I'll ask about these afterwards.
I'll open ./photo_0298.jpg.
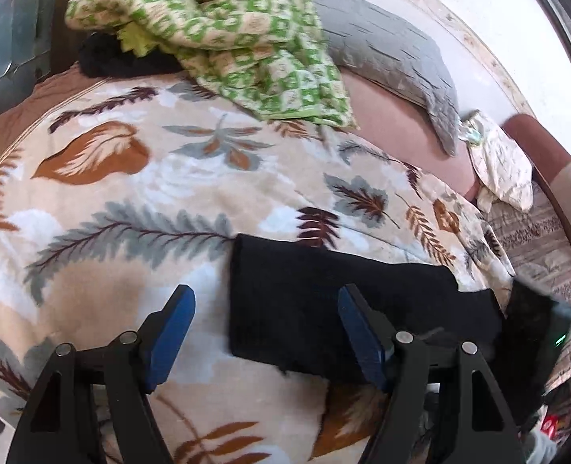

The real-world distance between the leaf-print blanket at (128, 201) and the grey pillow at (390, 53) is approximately 62.5 cm.
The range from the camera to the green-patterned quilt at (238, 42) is 31.1 cm.
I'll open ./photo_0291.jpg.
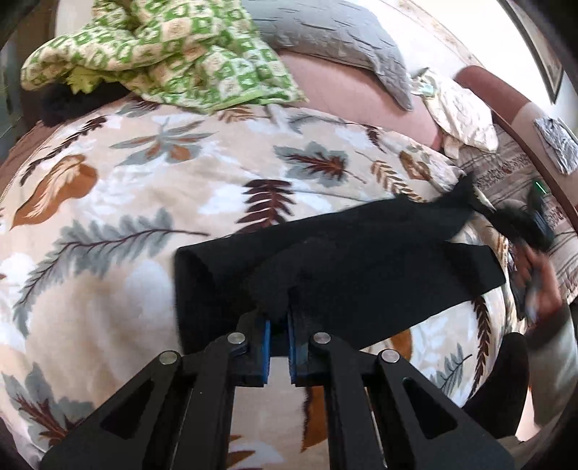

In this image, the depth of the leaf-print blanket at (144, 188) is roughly 21.1 cm.
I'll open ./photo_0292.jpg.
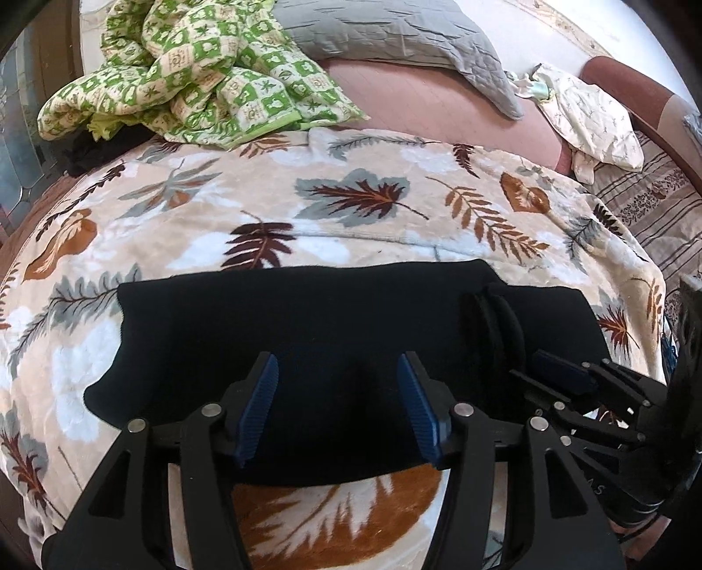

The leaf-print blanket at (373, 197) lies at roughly 30.7 cm from the camera.
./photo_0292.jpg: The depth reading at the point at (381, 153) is 38.3 cm.
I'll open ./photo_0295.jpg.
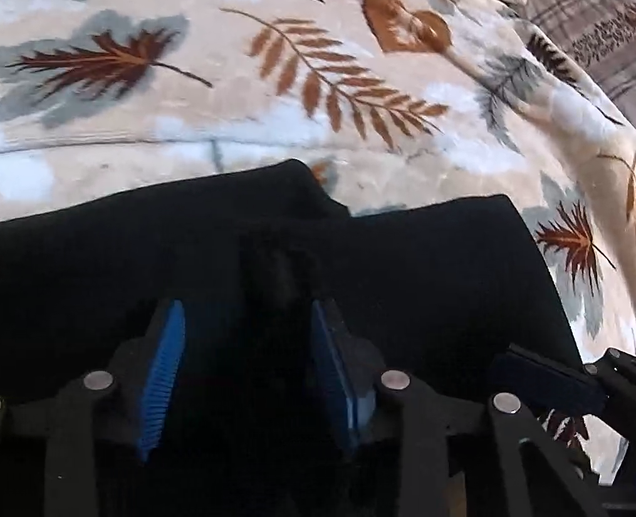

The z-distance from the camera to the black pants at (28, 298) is 10.6 cm.
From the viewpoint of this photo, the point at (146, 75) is 20.5 cm away.
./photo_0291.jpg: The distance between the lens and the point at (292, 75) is 48.1 cm.
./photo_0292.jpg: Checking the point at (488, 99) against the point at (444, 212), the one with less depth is the point at (444, 212).
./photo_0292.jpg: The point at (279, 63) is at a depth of 34.0 cm.
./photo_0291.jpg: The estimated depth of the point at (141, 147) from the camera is 26.2 cm.
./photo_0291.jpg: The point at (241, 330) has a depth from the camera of 8.4 cm.
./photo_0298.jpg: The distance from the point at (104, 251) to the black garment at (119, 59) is 41.4 cm.
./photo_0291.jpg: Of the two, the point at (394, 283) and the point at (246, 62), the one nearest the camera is the point at (394, 283).
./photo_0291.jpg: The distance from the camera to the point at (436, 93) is 54.0 cm.
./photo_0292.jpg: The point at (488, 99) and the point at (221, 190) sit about 58.9 cm from each other.
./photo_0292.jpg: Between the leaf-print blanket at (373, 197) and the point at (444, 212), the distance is 9.1 cm.
